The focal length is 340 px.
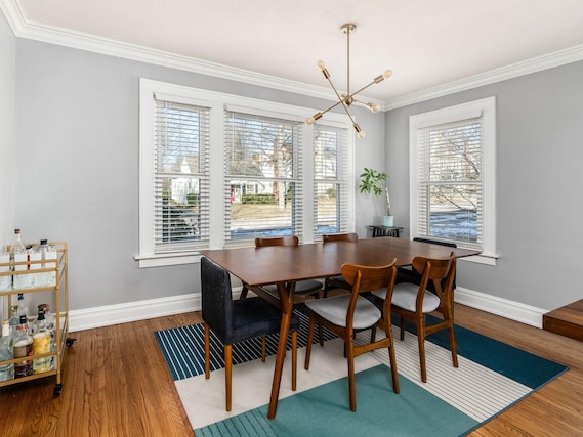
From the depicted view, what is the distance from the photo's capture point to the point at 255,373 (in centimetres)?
235

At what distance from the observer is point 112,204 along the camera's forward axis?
3132 millimetres

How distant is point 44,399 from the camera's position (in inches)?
80.2

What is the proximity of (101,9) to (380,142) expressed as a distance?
11.9 feet

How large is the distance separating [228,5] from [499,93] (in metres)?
2.91

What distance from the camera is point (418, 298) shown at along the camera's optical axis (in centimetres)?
222

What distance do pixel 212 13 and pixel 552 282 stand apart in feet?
12.6

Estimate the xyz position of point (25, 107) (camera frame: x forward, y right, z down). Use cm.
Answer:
(277, -219, -91)

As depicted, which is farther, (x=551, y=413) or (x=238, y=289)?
(x=238, y=289)

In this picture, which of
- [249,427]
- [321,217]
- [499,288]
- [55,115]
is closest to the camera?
[249,427]

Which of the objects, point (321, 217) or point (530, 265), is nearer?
point (530, 265)

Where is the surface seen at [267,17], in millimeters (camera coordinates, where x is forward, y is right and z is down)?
(2580, -181, -1541)

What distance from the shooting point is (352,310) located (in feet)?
6.36

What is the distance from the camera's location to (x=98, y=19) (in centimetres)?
267

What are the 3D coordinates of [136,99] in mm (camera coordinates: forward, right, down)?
(3207, -1471, -1131)

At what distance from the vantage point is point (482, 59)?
331cm

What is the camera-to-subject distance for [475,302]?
12.4ft

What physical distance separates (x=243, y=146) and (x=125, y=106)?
4.02 ft

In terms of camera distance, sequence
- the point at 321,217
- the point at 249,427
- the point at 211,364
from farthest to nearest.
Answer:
the point at 321,217 → the point at 211,364 → the point at 249,427

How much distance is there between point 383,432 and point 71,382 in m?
1.99

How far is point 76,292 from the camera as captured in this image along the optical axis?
9.91ft

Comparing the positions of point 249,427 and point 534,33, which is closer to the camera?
point 249,427

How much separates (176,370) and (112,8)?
8.78ft
